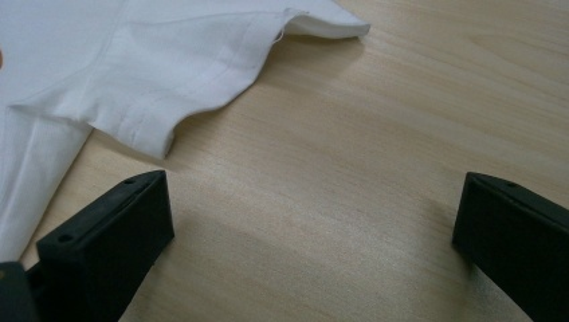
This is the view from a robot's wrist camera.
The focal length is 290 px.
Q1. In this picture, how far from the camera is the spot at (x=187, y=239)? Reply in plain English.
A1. The z-distance from the camera to the spot at (x=187, y=239) is 9.6cm.

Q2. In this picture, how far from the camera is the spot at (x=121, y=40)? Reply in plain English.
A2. The z-distance from the camera to the spot at (x=121, y=40) is 13.5cm.

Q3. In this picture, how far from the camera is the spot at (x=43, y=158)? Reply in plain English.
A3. The z-distance from the camera to the spot at (x=43, y=158) is 10.7cm.

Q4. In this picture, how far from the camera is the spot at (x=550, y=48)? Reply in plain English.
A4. The z-distance from the camera to the spot at (x=550, y=48) is 14.0cm.

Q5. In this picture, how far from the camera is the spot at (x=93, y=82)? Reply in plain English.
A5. The z-distance from the camera to the spot at (x=93, y=82) is 11.2cm.

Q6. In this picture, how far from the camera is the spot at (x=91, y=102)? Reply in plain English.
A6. The z-distance from the camera to the spot at (x=91, y=102) is 10.6cm.

